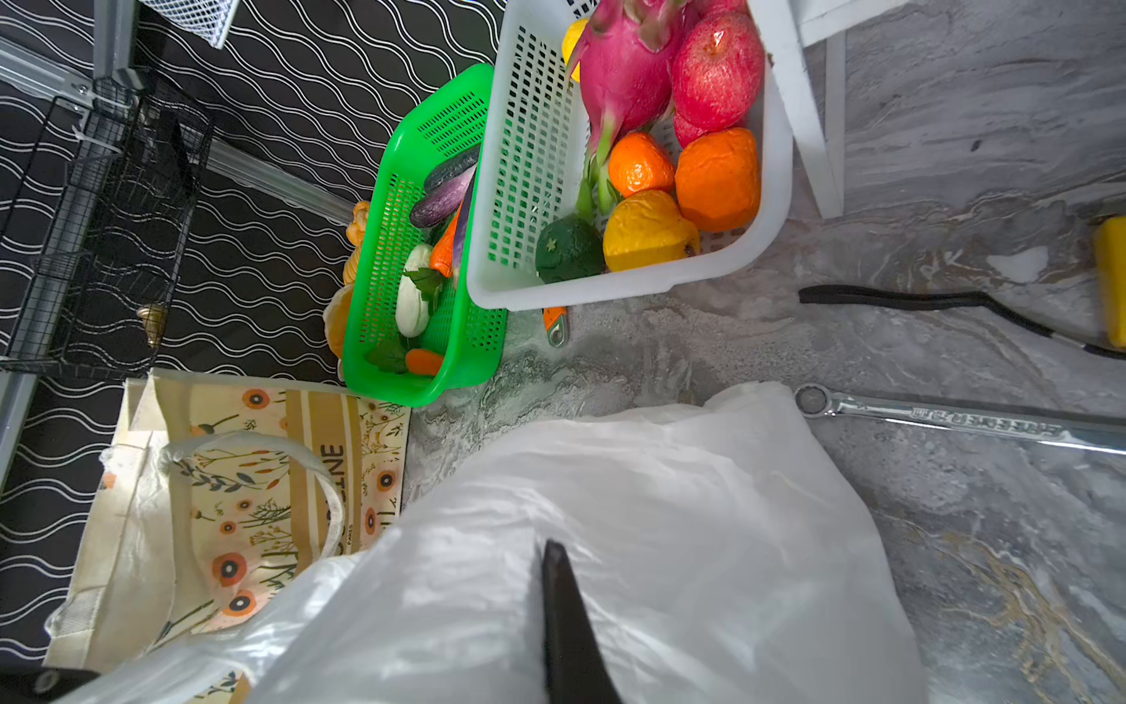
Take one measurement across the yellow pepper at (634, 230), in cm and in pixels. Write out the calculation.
Physical size ≈ 6.1 cm
Endpoints: (604, 236), (688, 220)
Size in pixels = √((688 - 604)² + (236 - 220)²) = 86 px
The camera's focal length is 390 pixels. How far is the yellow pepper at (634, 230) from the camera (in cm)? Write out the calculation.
Distance = focal length · physical size / size in pixels = 390 · 6.1 / 86 = 27.7 cm
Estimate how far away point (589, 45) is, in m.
0.291
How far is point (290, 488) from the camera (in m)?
0.440
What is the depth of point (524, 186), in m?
0.406
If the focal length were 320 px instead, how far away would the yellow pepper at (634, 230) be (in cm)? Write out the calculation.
Distance = focal length · physical size / size in pixels = 320 · 6.1 / 86 = 22.7 cm
